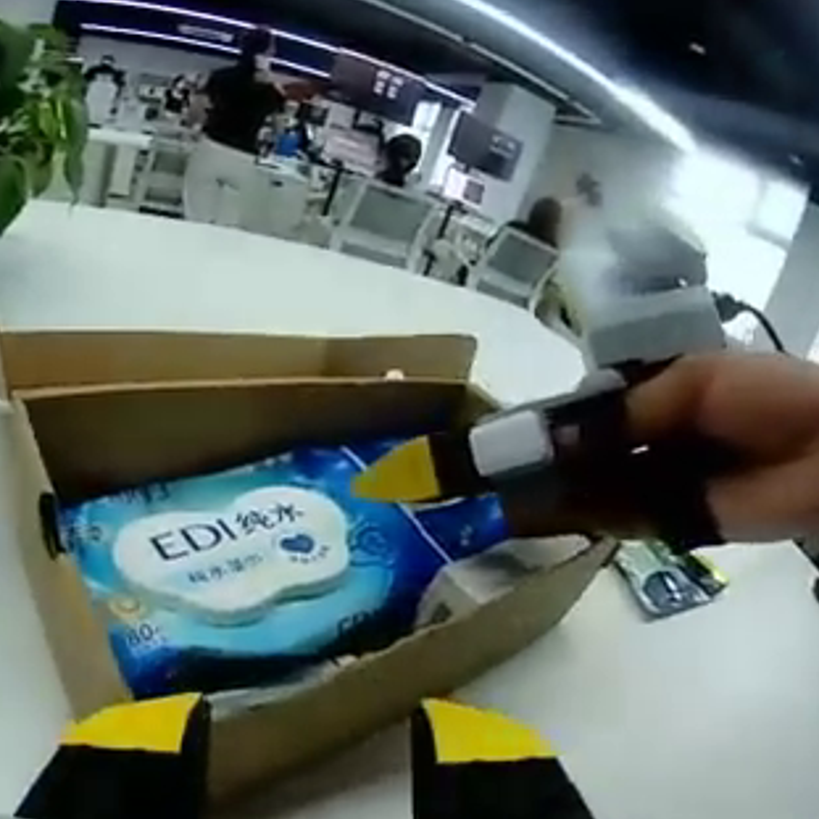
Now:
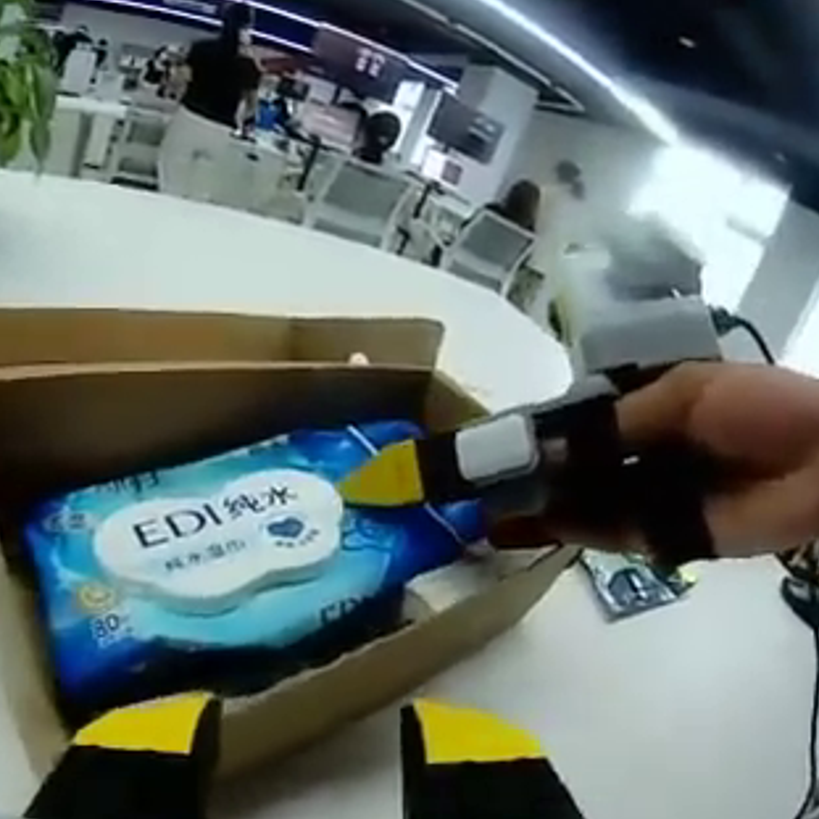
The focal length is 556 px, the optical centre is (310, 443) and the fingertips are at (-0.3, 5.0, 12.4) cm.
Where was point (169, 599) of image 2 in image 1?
[197, 610]
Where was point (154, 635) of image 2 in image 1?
[187, 645]
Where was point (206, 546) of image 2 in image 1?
[226, 560]
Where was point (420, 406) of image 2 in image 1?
[452, 419]
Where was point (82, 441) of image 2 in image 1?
[138, 452]
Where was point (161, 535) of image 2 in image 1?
[180, 549]
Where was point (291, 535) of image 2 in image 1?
[303, 550]
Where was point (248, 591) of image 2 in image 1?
[270, 603]
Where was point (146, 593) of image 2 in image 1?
[174, 605]
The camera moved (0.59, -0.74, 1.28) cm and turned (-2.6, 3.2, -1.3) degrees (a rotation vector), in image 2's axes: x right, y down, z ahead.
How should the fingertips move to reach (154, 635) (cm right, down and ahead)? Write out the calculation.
Same point in image 1: (187, 645)
Lens distortion: too large to triangulate
Depth: about 17.6 cm
Right of the camera: about -5.3 cm
Down from the camera: about 6.5 cm
Offset = (right, down, depth) - fingertips = (-5.3, 6.5, 17.6) - (-0.3, 5.0, 12.4) = (-5.0, 1.5, 5.2) cm
Between the fingers? no
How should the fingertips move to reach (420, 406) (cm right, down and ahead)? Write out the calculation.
Same point in image 1: (452, 419)
Lens distortion: small
Without the rotation = (452, 419) rotated by (2.6, -3.2, 1.3) degrees = (420, 397)
Disparity in y = 397 - 406 = -9 px, too small to triangulate
Depth: about 36.6 cm
Right of the camera = (x - centre x) * depth / focal length = (420 - 310) * 36.6 / 556 = 7.2 cm
Down from the camera = (y - centre y) * depth / focal length = (406 - 443) * 36.6 / 556 = -2.4 cm
Offset = (right, down, depth) - fingertips = (7.2, -2.4, 36.6) - (-0.3, 5.0, 12.4) = (7.5, -7.4, 24.2) cm
Between the fingers? no
